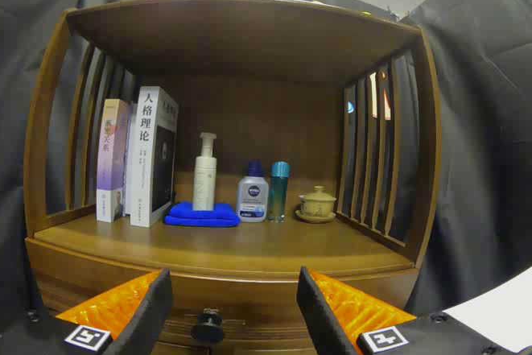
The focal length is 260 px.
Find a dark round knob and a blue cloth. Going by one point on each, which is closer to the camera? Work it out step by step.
Dark round knob: at (205, 332), depth ≈ 22.5 cm
Blue cloth: at (187, 217), depth ≈ 46.5 cm
Comparison: 22.5 < 46.5
Closer: dark round knob
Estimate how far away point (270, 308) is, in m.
0.275
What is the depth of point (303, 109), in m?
0.649
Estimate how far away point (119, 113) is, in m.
0.421
